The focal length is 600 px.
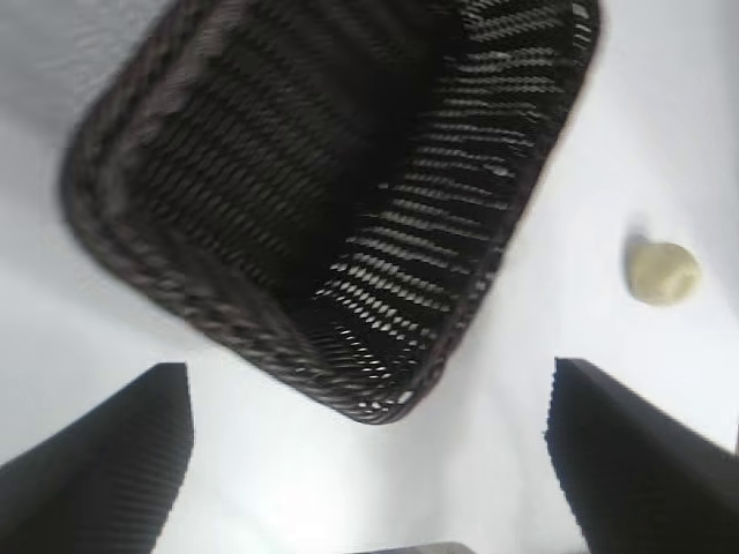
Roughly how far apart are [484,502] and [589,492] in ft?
1.37

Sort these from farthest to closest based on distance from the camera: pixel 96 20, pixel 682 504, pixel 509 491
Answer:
pixel 509 491, pixel 96 20, pixel 682 504

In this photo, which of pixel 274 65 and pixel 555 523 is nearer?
pixel 274 65

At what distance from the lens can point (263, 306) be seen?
1.000 ft

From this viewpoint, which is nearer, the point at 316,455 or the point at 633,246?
the point at 316,455

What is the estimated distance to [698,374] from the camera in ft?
2.19

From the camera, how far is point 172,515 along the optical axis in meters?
0.33

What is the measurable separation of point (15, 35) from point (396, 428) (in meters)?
0.33

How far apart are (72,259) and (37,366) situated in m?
0.05

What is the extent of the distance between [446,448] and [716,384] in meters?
0.41

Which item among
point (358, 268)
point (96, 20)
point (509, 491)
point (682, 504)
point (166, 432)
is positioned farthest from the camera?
point (509, 491)

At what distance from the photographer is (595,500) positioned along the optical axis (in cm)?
10.6

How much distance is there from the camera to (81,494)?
78 millimetres

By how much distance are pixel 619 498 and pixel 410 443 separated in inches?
14.02

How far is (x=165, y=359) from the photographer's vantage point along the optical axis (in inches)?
12.86

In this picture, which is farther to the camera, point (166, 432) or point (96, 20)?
point (96, 20)

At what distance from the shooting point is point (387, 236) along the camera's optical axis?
37.5cm

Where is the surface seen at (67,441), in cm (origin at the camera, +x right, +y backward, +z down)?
(-4.5, -8.7, 2.6)

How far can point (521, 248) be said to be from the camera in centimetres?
49.1

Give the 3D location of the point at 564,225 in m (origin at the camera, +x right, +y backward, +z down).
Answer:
(0.163, -0.519, -0.032)

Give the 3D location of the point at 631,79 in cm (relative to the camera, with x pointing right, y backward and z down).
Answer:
(23.5, -55.6, -17.0)

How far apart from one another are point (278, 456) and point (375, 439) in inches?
3.02

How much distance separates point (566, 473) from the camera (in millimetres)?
117
